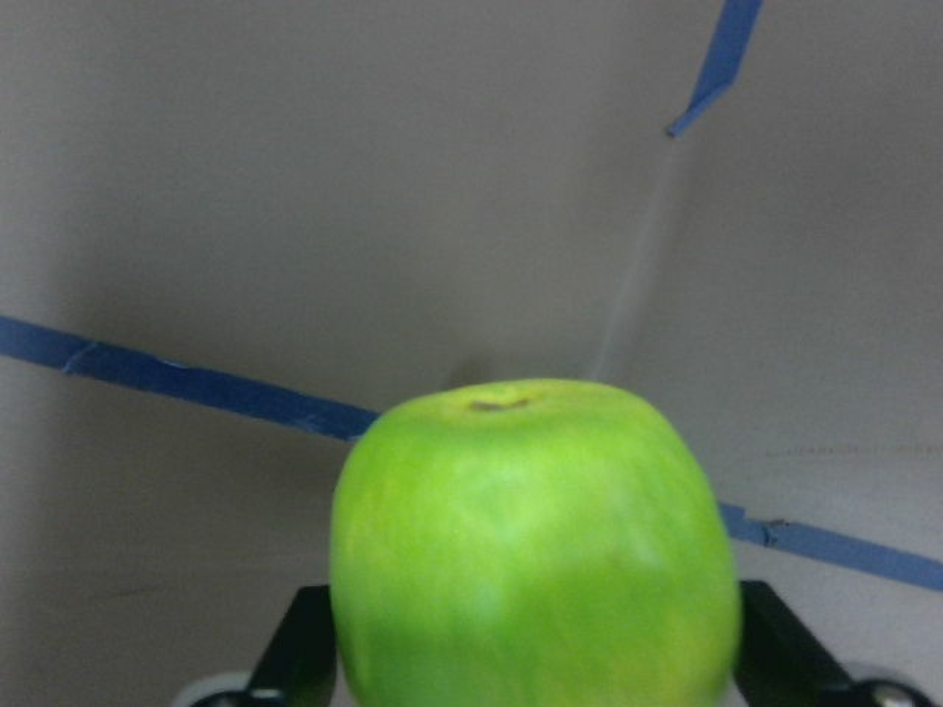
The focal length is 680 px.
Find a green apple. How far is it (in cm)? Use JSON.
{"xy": [532, 556], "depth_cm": 13.3}
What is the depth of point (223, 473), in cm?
18.8
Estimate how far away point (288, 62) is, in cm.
17.2
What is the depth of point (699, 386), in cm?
19.8
